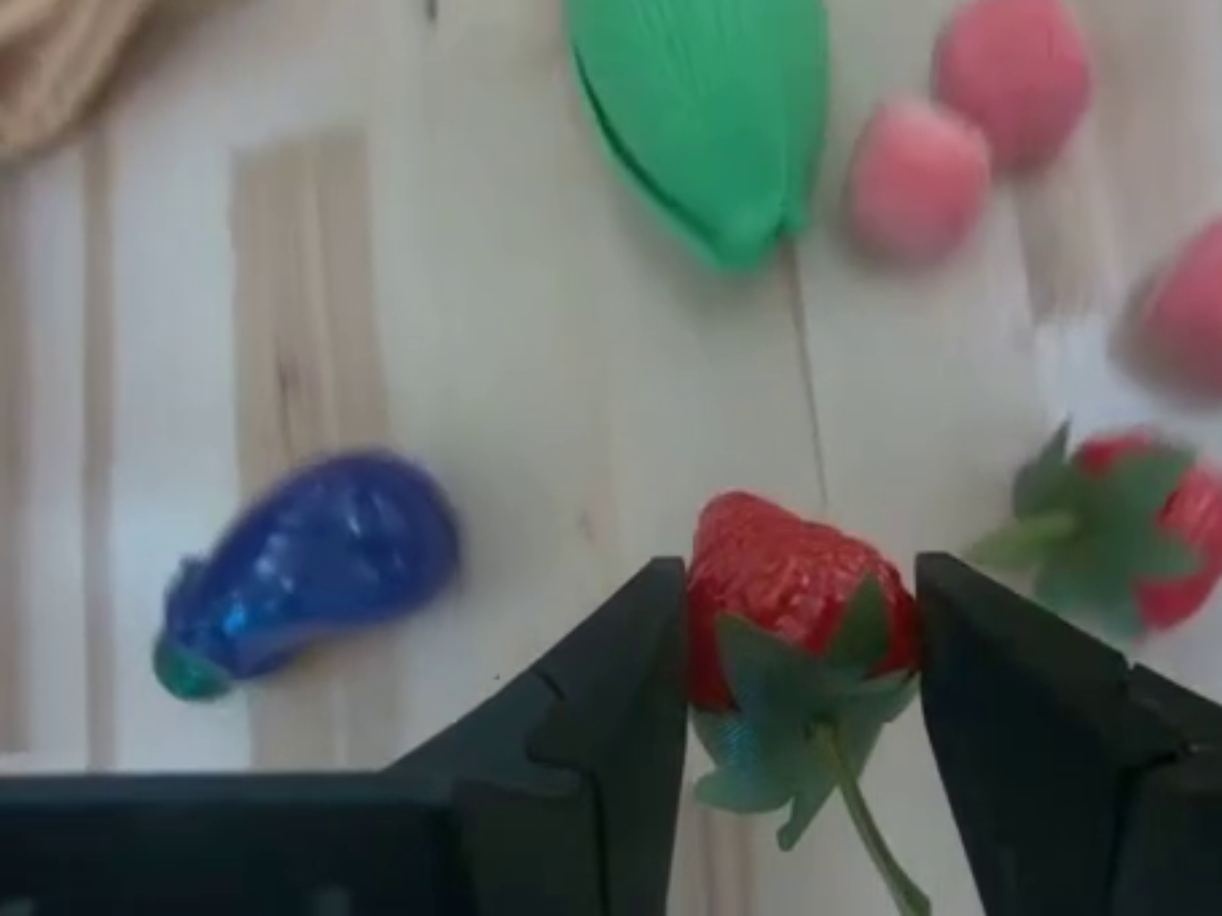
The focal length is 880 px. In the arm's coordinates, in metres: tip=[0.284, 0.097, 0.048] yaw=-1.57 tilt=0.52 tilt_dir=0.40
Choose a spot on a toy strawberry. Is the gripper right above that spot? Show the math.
Toy strawberry: pixel (801, 603)
Spot straight below the gripper: (802, 586)
Error right in the picture ≈ 0.002 m
Error up in the picture ≈ -0.001 m
Picture right, in the arm's axes = (cos(yaw), sin(yaw)) = (cos(-1.57), sin(-1.57)) = (0.001, -1.000)
Picture up, in the arm's axes = (-sin(yaw), cos(yaw)) = (1.000, 0.001)
Move = error right × picture right + error up × picture up = 0.002 × (0.001, -1.000) + (-0.001) × (1.000, 0.001) = (-0.001, -0.002) m
Goal = tip + move = (0.284, 0.097) + (-0.001, -0.002) = (0.283, 0.095) m
Distance to move = √((-0.001)² + (-0.002)²) = 0.002 m
Lined up (within 0.02 m)? 0.002 < 0.02, so yes
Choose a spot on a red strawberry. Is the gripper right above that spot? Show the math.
Red strawberry: pixel (1207, 514)
Spot straight below the gripper: (802, 586)
Error right in the picture ≈ 0.058 m
Error up in the picture ≈ 0.010 m
Picture right, in the arm's axes = (cos(yaw), sin(yaw)) = (cos(-1.57), sin(-1.57)) = (0.001, -1.000)
Picture up, in the arm's axes = (-sin(yaw), cos(yaw)) = (1.000, 0.001)
Move = error right × picture right + error up × picture up = 0.058 × (0.001, -1.000) + 0.010 × (1.000, 0.001) = (0.010, -0.058) m
Goal = tip + move = (0.284, 0.097) + (0.010, -0.058) = (0.294, 0.039) m
Distance to move = √(0.010² + (-0.058)²) = 0.059 m
Lined up (within 0.02 m)? 0.059 ≥ 0.02, so no
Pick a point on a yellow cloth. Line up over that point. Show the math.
Yellow cloth: pixel (6, 20)
Spot straight below the gripper: (802, 586)
Error right in the picture ≈ -0.187 m
Error up in the picture ≈ 0.124 m
Picture right, in the arm's axes = (cos(yaw), sin(yaw)) = (cos(-1.57), sin(-1.57)) = (0.001, -1.000)
Picture up, in the arm's axes = (-sin(yaw), cos(yaw)) = (1.000, 0.001)
Move = error right × picture right + error up × picture up = -0.187 × (0.001, -1.000) + 0.124 × (1.000, 0.001) = (0.124, 0.187) m
Goal = tip + move = (0.284, 0.097) + (0.124, 0.187) = (0.408, 0.284) m
Distance to move = √(0.124² + 0.187²) = 0.224 m
Already lined up (within 0.02 m)? 0.224 ≥ 0.02, so no
